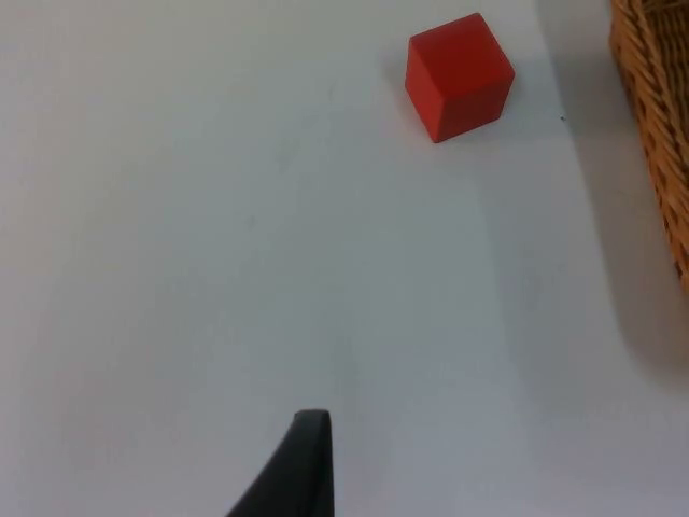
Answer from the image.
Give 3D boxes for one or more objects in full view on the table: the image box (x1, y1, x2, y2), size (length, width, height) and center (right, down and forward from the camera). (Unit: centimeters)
red cube: [406, 13, 515, 143]; [5.3, 5.1, 4.7]; [6.9, -10.8, 41.7] cm

